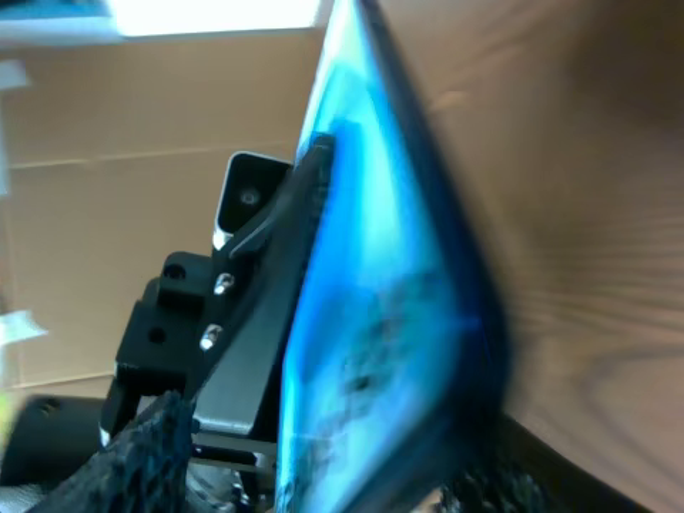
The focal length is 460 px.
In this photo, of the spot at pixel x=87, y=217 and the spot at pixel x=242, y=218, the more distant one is the spot at pixel x=87, y=217.
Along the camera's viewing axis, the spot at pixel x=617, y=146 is 24.6 cm out.
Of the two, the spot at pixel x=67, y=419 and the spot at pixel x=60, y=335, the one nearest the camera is the spot at pixel x=67, y=419.
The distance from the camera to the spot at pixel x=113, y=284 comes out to 76.6 cm.
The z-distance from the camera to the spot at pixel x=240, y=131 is 83.9 cm.
